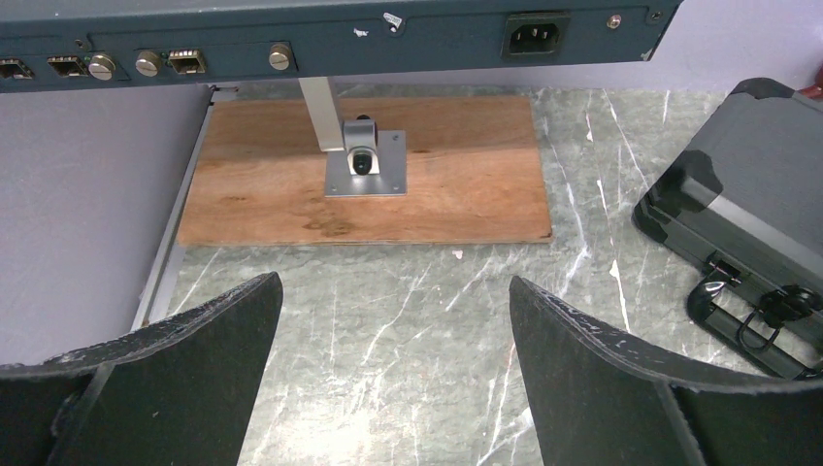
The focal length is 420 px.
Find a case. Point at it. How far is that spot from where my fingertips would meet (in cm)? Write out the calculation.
Where the fingertips would meet: pixel (393, 285), depth ~ 14.9 cm
Case: pixel (730, 208), depth ~ 39.5 cm
Ahead = object depth - fingertip depth = 39.5 - 14.9 = 24.6 cm
Right of the fingertips ~ 31.1 cm
Down from the fingertips ~ -4.4 cm
Straight-line distance = sqrt(ahead**2 + right**2 + down**2) = sqrt(24.6**2 + 31.1**2 + (-4.4)**2) = 39.9 cm
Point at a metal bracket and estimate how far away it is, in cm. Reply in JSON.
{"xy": [364, 149], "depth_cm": 47.7}
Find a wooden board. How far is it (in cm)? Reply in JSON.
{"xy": [473, 201], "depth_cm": 50.4}
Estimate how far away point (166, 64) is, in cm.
21.6
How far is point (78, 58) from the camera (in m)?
0.211
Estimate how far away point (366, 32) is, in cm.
20.8
